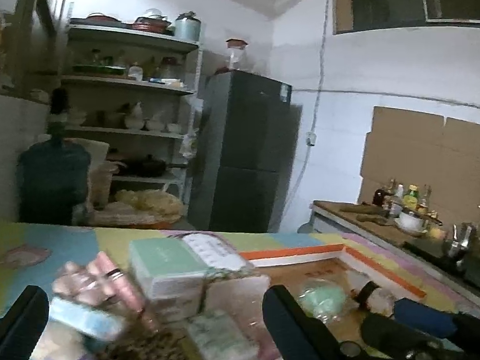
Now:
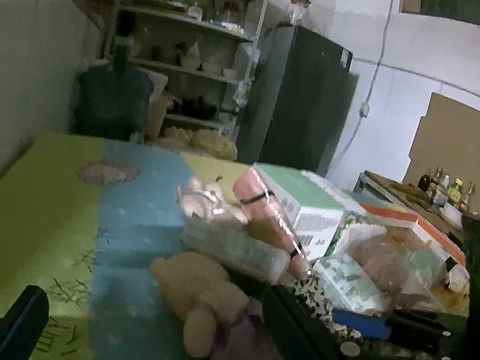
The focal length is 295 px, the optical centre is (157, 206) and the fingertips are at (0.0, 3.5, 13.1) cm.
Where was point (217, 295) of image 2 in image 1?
[61, 352]
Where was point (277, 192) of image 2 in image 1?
[137, 266]
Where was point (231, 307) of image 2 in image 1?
out of view
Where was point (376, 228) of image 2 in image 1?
[250, 280]
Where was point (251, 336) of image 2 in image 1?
out of view
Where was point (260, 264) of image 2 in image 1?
[100, 329]
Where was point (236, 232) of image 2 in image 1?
[85, 305]
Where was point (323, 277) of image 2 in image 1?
[183, 333]
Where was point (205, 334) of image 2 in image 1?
out of view
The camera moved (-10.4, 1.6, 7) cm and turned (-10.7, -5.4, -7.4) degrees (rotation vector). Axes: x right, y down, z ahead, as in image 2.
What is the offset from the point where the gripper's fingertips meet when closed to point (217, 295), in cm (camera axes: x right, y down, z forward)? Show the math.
Same point in image 1: (61, 352)
Lens distortion: too large to triangulate
Depth by eye ≈ 16.2 cm
Right of the camera ≈ 3.5 cm
Down from the camera ≈ 5.2 cm
Offset = (right, down, depth) - fingertips = (3.5, 5.2, 16.2) - (0.0, 3.5, 13.1) = (3.5, 1.7, 3.1) cm
Between the fingers? no
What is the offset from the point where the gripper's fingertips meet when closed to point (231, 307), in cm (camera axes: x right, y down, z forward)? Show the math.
Same point in image 1: out of view, so can't triangulate
Depth by eye ≈ 15.6 cm
Right of the camera ≈ 4.2 cm
Down from the camera ≈ 5.7 cm
Offset = (right, down, depth) - fingertips = (4.2, 5.7, 15.6) - (0.0, 3.5, 13.1) = (4.2, 2.2, 2.5) cm
Between the fingers? no
